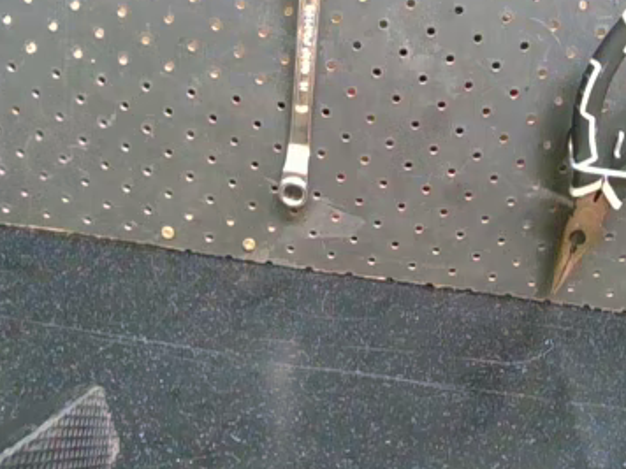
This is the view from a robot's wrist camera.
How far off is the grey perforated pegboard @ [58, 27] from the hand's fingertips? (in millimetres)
~314 millimetres
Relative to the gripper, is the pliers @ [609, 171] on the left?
No
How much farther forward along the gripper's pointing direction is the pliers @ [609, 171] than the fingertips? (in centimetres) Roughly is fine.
~21 centimetres
